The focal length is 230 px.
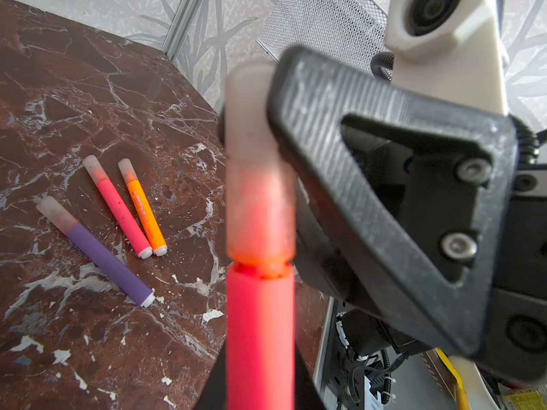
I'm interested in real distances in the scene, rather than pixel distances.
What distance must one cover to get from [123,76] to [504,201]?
0.56 meters

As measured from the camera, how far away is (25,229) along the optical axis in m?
0.19

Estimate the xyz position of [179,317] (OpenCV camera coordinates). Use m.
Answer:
(-0.097, 0.109, 0.234)

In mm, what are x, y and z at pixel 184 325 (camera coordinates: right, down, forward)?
(-92, 116, 233)

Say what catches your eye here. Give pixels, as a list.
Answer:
- pink-red pen (259, 337)
- translucent pen cap (255, 178)

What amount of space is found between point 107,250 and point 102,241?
2.1 centimetres

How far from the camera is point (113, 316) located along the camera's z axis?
0.641 ft

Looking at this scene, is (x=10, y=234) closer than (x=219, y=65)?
Yes

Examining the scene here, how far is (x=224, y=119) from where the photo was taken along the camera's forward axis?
5.1cm

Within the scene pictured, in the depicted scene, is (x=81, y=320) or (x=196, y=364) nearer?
(x=81, y=320)

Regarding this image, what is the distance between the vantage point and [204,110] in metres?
0.58

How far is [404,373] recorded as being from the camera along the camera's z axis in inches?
17.56

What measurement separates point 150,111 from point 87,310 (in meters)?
0.35

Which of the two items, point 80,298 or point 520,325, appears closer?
point 520,325

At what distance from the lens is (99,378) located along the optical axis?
16.7 cm

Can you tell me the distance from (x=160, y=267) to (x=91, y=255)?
0.220 ft

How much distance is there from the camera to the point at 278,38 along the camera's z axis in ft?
1.78

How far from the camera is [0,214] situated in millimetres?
182
